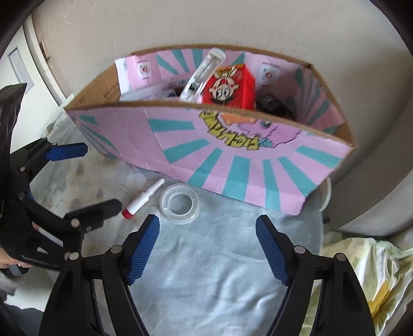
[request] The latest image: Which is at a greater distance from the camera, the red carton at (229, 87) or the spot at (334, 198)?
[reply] spot at (334, 198)
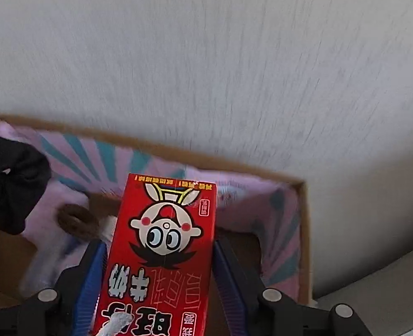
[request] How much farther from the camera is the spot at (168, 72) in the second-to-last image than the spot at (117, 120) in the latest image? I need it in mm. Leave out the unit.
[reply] 37
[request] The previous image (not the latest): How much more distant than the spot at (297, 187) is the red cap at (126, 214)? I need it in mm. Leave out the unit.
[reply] 31
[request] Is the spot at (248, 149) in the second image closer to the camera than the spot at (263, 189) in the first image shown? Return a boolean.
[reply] False
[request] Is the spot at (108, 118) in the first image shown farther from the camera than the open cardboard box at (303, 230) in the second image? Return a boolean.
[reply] False
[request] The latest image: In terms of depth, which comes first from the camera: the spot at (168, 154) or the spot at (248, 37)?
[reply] spot at (248, 37)
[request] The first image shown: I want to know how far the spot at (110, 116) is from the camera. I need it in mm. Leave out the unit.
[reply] 119
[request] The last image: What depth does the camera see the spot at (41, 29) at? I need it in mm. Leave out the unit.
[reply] 131
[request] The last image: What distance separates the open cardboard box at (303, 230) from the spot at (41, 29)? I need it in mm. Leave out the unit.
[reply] 235
